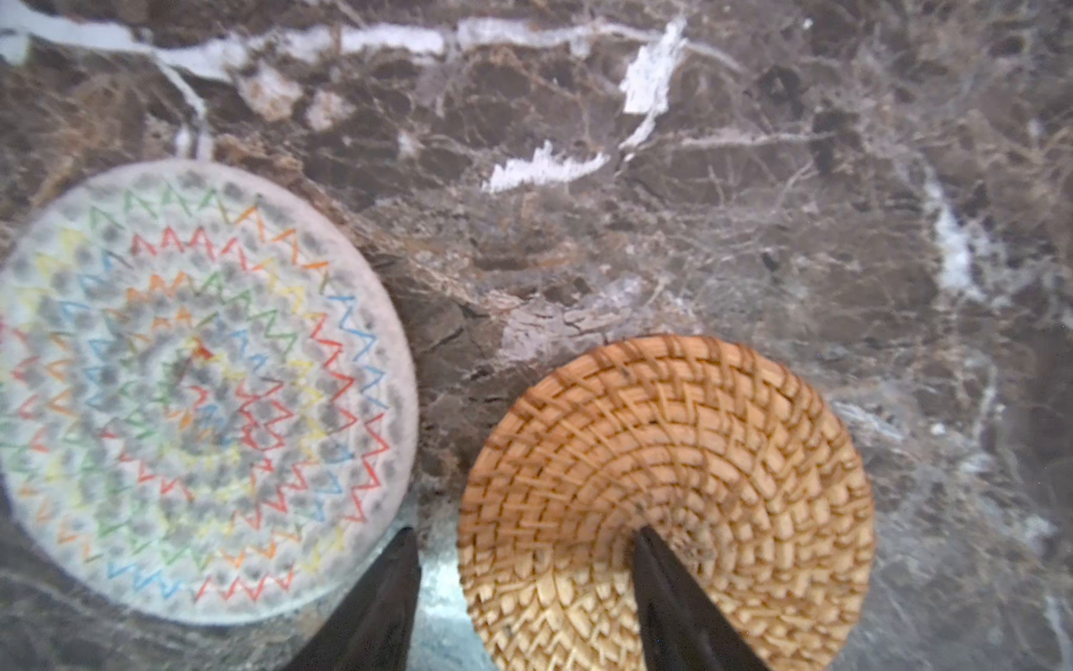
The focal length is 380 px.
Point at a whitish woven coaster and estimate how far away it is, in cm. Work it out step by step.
Location: (210, 395)
Endpoints: (208, 164), (208, 622)
Size in pixels = 622 - 164 = 458 px
Physical size ~ 10.6 cm
Distance from the camera = focal length * physical size / size in pixels = 380 * 10.6 / 458 = 8.8 cm
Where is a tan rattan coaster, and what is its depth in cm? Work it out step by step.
Location: (676, 434)
Endpoints: (462, 503), (872, 503)
Size in pixels = 872 - 462 = 410 px
Physical size ~ 10.4 cm
Distance from the camera = focal length * physical size / size in pixels = 380 * 10.4 / 410 = 9.6 cm
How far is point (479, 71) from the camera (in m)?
0.09
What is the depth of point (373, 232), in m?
0.09
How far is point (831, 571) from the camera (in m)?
0.10
